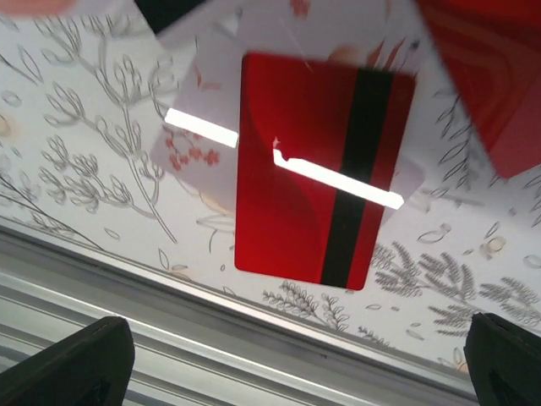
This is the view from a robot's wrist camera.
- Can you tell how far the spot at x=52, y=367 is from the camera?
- Estimated at 7.1 cm.
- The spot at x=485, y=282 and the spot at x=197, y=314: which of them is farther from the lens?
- My answer is the spot at x=197, y=314.
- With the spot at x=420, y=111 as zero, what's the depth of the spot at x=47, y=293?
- Looks like 7.3 cm.
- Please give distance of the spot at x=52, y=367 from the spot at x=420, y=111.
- That's roughly 11.4 cm.
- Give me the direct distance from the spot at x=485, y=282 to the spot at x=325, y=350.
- Around 7.7 cm, point to point.
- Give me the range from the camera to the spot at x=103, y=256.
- Depth: 16.7 cm.
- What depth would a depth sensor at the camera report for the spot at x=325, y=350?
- Its depth is about 16.8 cm.
